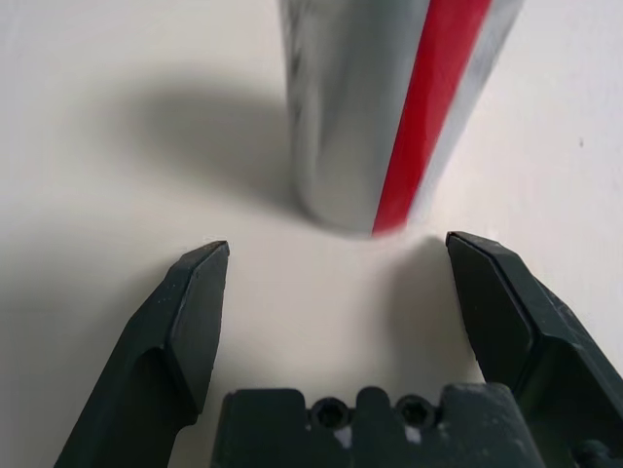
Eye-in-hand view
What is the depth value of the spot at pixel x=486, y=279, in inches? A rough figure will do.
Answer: 4 inches.
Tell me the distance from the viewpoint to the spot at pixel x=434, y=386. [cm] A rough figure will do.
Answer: 12 centimeters.
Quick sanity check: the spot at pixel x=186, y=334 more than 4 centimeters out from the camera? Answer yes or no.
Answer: Yes.
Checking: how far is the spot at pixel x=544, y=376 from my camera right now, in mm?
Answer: 79 millimeters.
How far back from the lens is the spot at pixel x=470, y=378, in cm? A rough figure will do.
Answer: 12 centimeters.
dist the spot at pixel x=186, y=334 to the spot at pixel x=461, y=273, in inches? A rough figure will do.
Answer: 3 inches.
